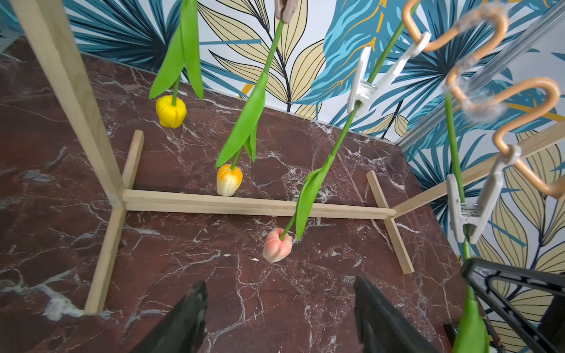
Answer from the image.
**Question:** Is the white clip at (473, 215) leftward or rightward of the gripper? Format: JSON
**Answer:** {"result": "right"}

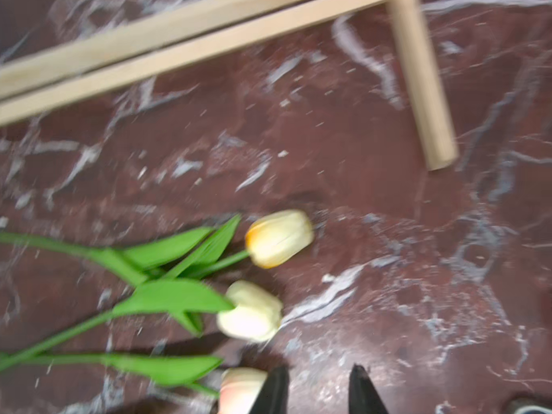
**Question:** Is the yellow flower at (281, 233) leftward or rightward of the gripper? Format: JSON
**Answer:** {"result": "left"}

